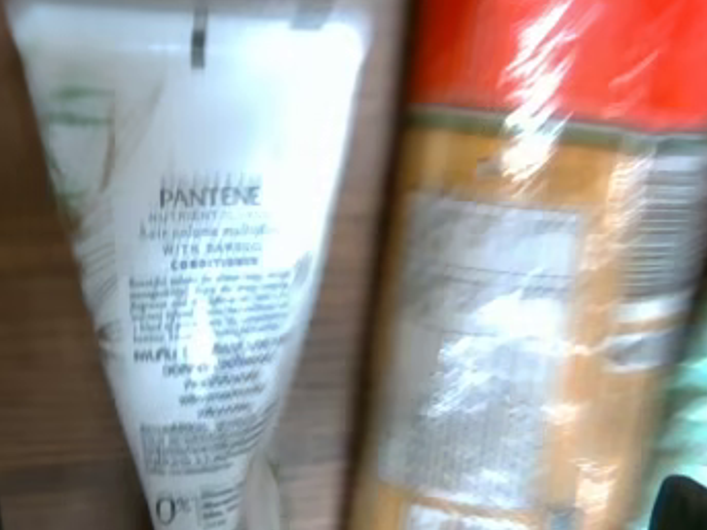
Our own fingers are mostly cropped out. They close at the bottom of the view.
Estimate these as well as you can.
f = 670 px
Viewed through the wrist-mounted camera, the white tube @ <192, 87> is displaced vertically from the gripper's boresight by four centimetres up.
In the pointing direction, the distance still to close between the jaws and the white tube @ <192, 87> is eight centimetres.
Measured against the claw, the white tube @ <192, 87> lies left.
